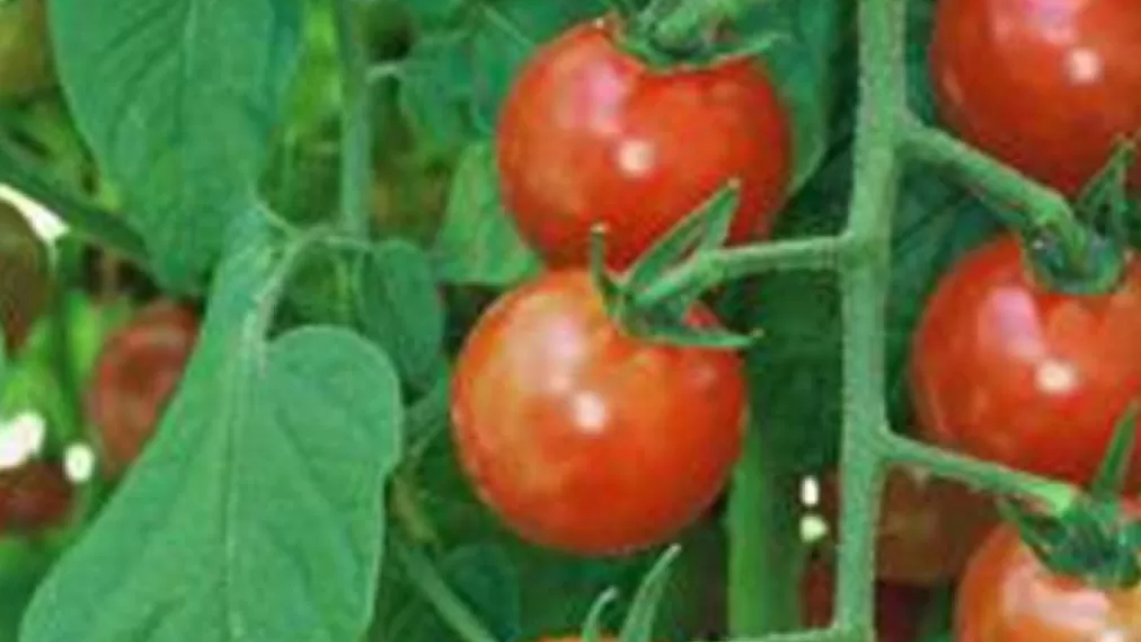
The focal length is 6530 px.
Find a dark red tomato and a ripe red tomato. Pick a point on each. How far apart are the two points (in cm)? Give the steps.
Dark red tomato: pixel (1073, 59), depth ≈ 62.8 cm
Ripe red tomato: pixel (593, 422), depth ≈ 61.3 cm
Offset in the image plane ≈ 5.7 cm
Depth offset = 62.8 - 61.3 = 1.5 cm
Distance = sqrt(offset in the image plane^2 + depth offset^2) = sqrt(5.7^2 + 1.5^2) = 5.9 cm
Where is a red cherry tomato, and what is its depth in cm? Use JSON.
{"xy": [1058, 367], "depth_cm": 61.6}
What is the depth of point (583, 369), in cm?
61.2
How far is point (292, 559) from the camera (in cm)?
64.1
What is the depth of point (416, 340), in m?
0.671
